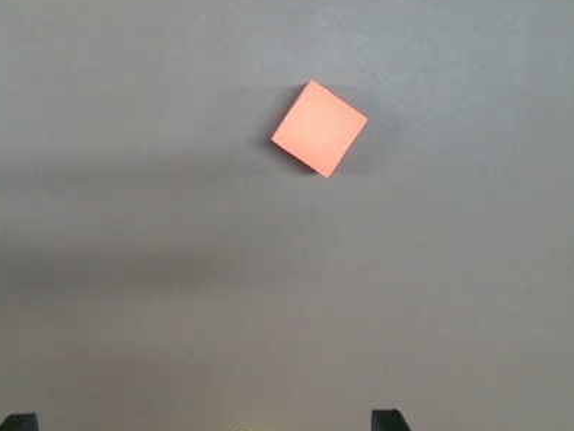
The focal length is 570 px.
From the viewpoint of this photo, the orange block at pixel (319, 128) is 48.7 centimeters away.
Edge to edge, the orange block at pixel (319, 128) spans 5.9 centimeters.
